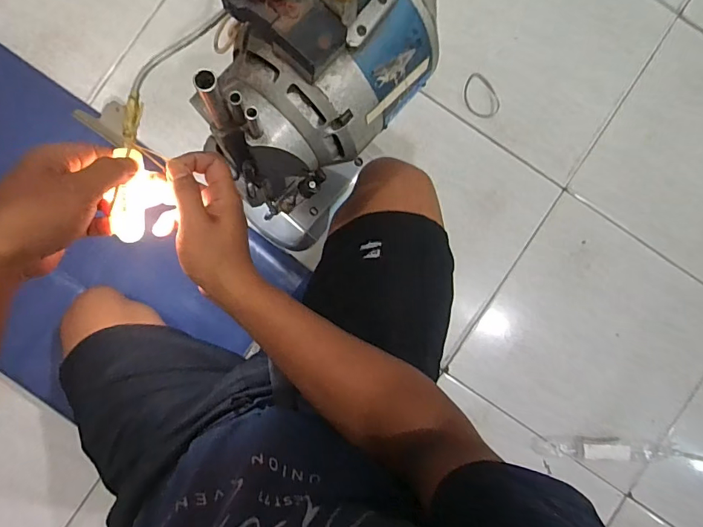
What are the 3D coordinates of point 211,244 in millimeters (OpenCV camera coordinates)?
(-116, -16, 353)

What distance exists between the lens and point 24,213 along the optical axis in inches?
10.32

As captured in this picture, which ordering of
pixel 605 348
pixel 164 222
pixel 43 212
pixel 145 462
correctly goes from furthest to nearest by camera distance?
pixel 605 348 → pixel 145 462 → pixel 164 222 → pixel 43 212

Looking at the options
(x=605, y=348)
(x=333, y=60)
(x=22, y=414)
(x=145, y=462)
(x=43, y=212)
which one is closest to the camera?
(x=43, y=212)

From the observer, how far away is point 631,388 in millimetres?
854

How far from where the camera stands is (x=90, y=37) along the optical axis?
75.2 centimetres

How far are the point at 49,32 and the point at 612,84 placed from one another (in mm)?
1017

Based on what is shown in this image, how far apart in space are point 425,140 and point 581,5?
14.70 inches

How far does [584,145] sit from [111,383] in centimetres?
86.0

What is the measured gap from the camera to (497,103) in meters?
0.815

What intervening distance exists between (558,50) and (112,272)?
2.922ft

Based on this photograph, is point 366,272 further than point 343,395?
Yes

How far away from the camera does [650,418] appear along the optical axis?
2.772ft

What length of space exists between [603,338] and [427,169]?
0.456 meters

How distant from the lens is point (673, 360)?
0.862 meters

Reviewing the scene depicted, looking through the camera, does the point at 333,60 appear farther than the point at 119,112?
No

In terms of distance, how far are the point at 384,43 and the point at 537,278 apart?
0.603 m

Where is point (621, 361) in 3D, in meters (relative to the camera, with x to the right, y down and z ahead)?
(0.496, 0.182, 0.855)

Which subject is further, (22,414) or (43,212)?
(22,414)

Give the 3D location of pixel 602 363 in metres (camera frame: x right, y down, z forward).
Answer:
(0.462, 0.186, 0.852)

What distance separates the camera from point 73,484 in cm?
73.5

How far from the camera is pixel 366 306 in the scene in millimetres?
555

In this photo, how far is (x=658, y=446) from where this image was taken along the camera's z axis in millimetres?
837
